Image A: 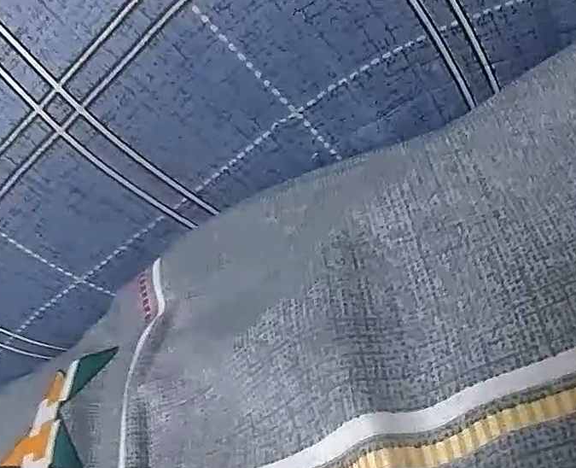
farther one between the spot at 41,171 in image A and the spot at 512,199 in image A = the spot at 41,171 in image A
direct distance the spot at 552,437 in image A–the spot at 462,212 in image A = 3.1 in
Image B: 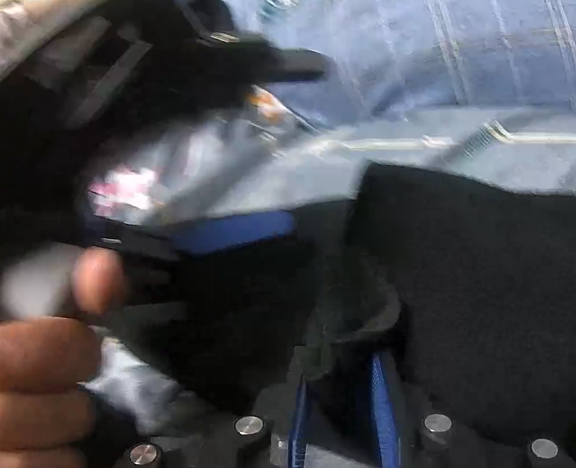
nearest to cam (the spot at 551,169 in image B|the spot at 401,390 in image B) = the spot at 401,390 in image B
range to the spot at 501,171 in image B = 8.9 in
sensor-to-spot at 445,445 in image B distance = 2.5 in
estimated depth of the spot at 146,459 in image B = 2.6 in
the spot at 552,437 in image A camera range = 4.1 in
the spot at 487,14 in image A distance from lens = 8.3 in
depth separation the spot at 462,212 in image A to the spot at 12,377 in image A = 6.0 in
